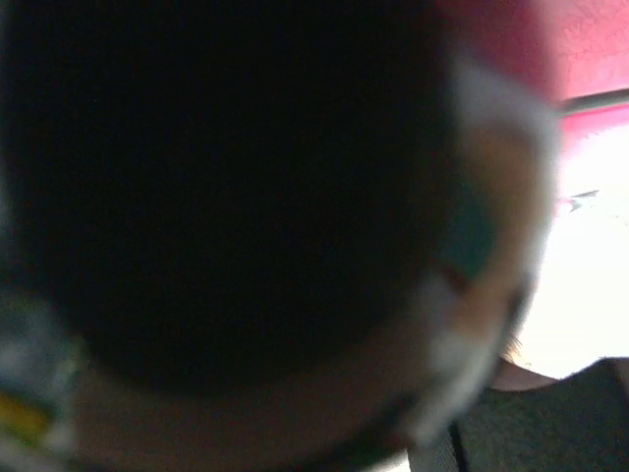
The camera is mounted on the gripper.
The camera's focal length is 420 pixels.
Question: Is it more than 30 cm from the camera to the point at (585, 181)?
Answer: No

Question: What's the camera's distance to the point at (590, 196)? Tell me briefly.
Answer: About 18 cm from the camera.

Question: Kindly provide the distance between the point at (590, 196) and the point at (586, 151). Tell me briefly.
Answer: Just about 2 cm.

Question: Can you measure the point at (620, 87) to the point at (597, 351)? Tell me briefly.
Answer: About 12 cm, straight-line.

Question: Depth of the point at (586, 151) from the viewer? Tell me briefly.
Answer: Roughly 18 cm.

Question: what's the real distance the point at (585, 181) to the point at (581, 358)
Tell me briefly.
Answer: Close to 8 cm.

Question: In this image, which is closer: the point at (620, 87) or the point at (581, 358)? Tell me briefly.
Answer: the point at (581, 358)

